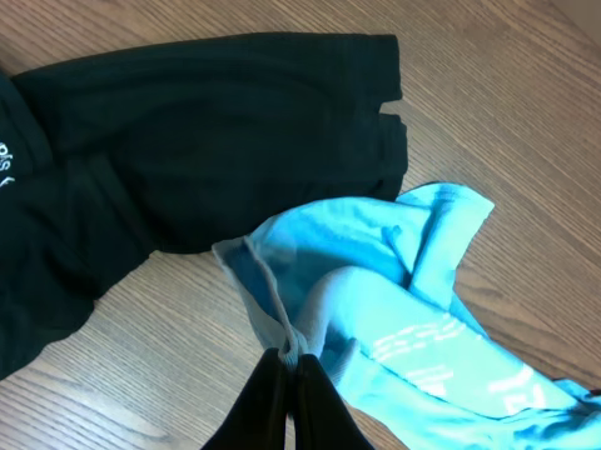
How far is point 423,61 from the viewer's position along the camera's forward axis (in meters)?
0.379

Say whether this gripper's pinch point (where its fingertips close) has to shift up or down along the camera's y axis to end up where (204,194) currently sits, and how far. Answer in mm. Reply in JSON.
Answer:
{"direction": "up", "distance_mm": 59}

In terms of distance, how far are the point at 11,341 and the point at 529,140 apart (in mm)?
496

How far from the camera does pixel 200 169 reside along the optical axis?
1.058 feet

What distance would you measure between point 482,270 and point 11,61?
0.454 metres

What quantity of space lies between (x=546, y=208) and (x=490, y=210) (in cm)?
6.6

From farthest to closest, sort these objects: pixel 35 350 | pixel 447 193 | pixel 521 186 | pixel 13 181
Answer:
pixel 521 186, pixel 447 193, pixel 35 350, pixel 13 181

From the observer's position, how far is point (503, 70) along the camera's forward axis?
0.393m

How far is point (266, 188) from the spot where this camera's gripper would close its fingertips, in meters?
0.252

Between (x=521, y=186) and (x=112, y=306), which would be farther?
(x=521, y=186)

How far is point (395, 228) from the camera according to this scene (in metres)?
0.368

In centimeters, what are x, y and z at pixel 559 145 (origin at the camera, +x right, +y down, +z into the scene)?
(25.9, -8.0, 40.8)

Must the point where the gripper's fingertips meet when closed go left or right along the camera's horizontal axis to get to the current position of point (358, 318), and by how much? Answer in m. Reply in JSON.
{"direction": "right", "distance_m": 0.054}

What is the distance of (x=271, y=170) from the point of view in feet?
1.103

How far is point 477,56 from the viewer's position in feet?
1.271

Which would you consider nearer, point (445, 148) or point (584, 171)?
point (445, 148)

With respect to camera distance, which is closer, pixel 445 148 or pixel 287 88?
pixel 287 88

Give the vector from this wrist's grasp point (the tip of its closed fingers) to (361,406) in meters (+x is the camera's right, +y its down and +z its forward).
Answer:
(0.060, 0.139, 0.289)

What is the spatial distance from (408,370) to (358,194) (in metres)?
0.176

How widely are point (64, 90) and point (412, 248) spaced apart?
0.319 m

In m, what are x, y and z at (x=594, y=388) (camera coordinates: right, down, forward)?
(0.312, 0.174, 0.433)

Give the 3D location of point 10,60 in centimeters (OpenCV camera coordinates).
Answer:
(-23.2, -13.2, 31.9)

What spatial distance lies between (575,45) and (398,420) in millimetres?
408

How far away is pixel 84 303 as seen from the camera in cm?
31.3

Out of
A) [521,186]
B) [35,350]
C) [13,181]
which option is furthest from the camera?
[521,186]

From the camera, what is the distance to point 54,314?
0.988ft

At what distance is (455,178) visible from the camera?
1.283 feet
